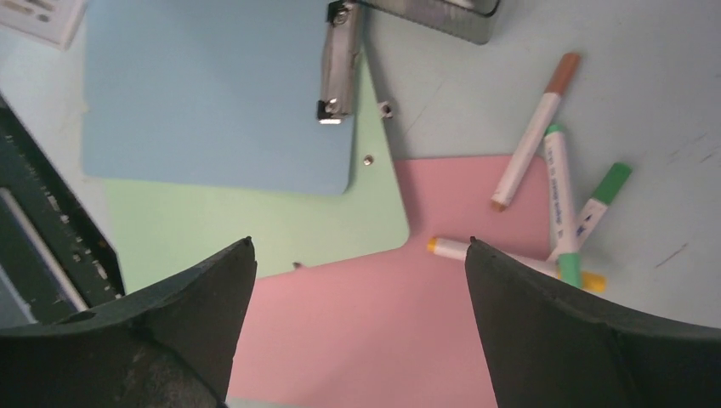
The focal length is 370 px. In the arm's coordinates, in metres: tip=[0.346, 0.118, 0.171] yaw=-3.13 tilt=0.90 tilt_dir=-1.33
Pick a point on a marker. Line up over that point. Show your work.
Marker: pixel (542, 118)
Spot straight below the gripper: (413, 220)
Offset right in the picture ≈ 0.093 m
Offset up in the picture ≈ 0.076 m
Picture right, in the arm's axes = (cos(yaw), sin(yaw)) = (cos(-3.13), sin(-3.13)) = (-1.000, -0.012)
Picture up, in the arm's axes = (-sin(yaw), cos(yaw)) = (0.012, -1.000)
Move = offset right × picture right + offset up × picture up = 0.093 × (-1.000, -0.012) + 0.076 × (0.012, -1.000) = (-0.092, -0.077) m
New position = tip + move = (0.346, 0.118) + (-0.092, -0.077) = (0.254, 0.041) m
Distance to move = √((-0.092)² + (-0.077)²) = 0.120 m
Lined up before the move (within 0.02 m)? 0.120 ≥ 0.02, so no
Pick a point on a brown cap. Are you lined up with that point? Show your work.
Brown cap: pixel (569, 63)
Spot straight below the gripper: (413, 220)
Offset right in the picture ≈ 0.110 m
Offset up in the picture ≈ 0.114 m
Picture right, in the arm's axes = (cos(yaw), sin(yaw)) = (cos(-3.13), sin(-3.13)) = (-1.000, -0.012)
Picture up, in the arm's axes = (-sin(yaw), cos(yaw)) = (0.012, -1.000)
Move = offset right × picture right + offset up × picture up = 0.110 × (-1.000, -0.012) + 0.114 × (0.012, -1.000) = (-0.109, -0.115) m
New position = tip + move = (0.346, 0.118) + (-0.109, -0.115) = (0.237, 0.003) m
Distance to move = √((-0.109)² + (-0.115)²) = 0.158 m
Lined up (within 0.02 m)? 0.158 ≥ 0.02, so no
